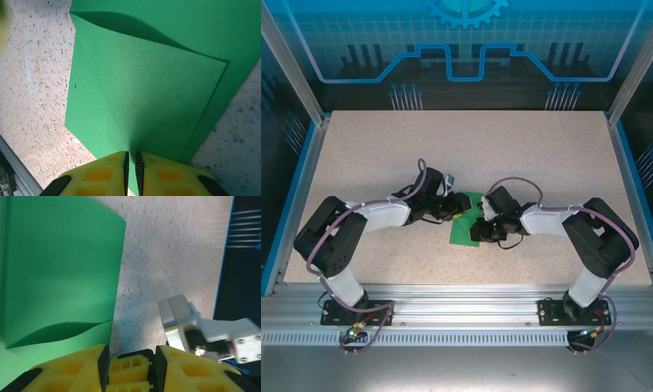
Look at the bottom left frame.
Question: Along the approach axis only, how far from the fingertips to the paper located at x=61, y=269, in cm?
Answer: 4.2 centimeters

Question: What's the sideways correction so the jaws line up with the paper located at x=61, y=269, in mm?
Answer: Left 52 millimeters

